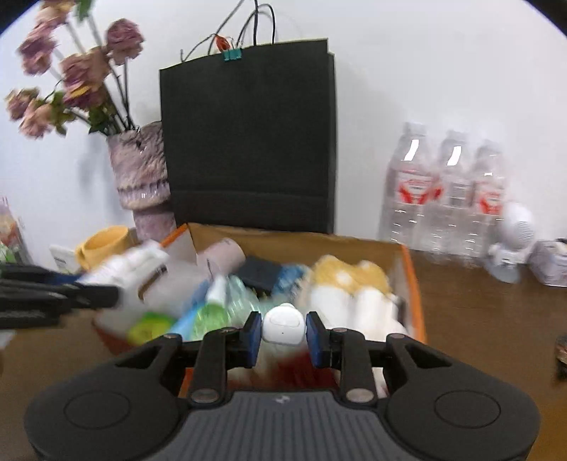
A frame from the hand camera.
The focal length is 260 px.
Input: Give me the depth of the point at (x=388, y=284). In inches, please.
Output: 12.0
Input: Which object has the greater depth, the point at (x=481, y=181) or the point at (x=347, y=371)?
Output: point at (x=481, y=181)
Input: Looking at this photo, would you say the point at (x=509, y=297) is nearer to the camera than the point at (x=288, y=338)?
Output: No.
